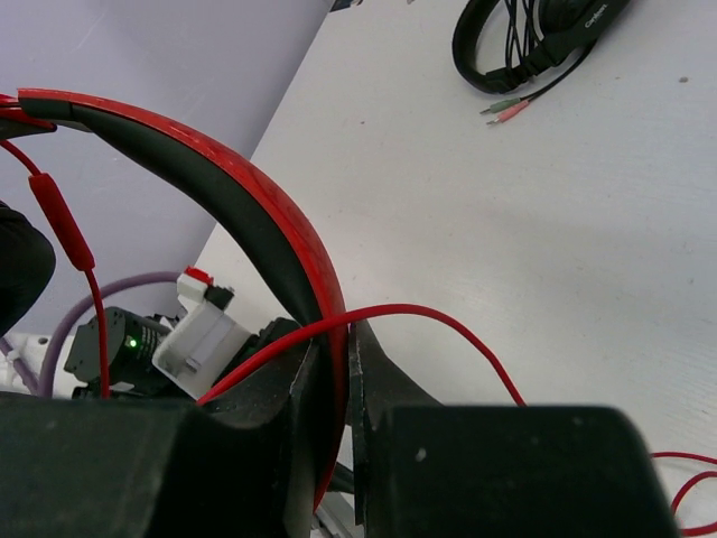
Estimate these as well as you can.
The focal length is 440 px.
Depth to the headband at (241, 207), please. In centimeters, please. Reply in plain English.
Roughly 11.1 cm from the viewpoint.

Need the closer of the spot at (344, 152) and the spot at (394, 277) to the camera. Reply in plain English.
the spot at (394, 277)

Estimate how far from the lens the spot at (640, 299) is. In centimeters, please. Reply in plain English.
33.0 cm or so.

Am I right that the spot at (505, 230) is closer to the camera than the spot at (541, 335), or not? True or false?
false

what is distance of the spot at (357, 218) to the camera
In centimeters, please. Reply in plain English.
About 59.1 cm from the camera.

